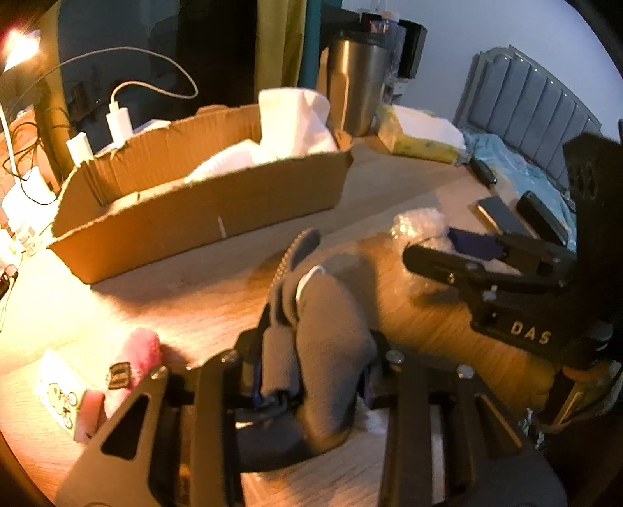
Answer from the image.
Give me the range from the camera to the spot at pixel 266,344. Reply in plain English.
The distance between the camera and the spot at pixel 266,344 comes out to 82 mm.
What's the range from the camera to the spot at pixel 507,238? Reply in plain English.
From where the picture was taken, the spot at pixel 507,238 is about 138 mm away.
How much further from the lens than the spot at pixel 263,408 is the spot at pixel 251,318? Reply in plain English.
The spot at pixel 251,318 is farther from the camera than the spot at pixel 263,408 by 83 mm.
Measure how far the spot at pixel 268,271 and the spot at pixel 263,408 are from each other. Reply in plain English.
A string stretched from the spot at pixel 268,271 to the spot at pixel 263,408 would measure 115 mm.
camera to the spot at pixel 228,355 longer than camera to the spot at pixel 268,271? (yes/no)
No.
